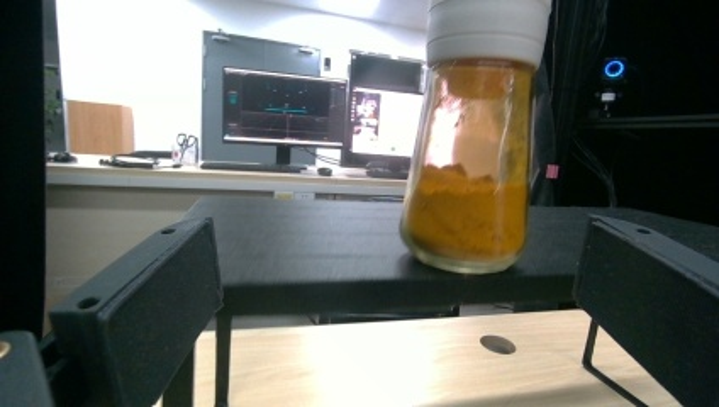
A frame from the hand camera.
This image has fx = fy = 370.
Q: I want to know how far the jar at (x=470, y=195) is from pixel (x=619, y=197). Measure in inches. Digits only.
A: 62.7
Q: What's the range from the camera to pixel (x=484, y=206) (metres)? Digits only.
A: 0.176
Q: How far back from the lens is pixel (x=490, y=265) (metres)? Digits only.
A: 0.179
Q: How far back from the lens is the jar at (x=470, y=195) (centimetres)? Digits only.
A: 17.7
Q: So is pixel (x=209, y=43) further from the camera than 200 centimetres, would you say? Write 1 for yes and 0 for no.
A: 1
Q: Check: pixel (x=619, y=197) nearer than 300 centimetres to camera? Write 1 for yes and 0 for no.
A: 1
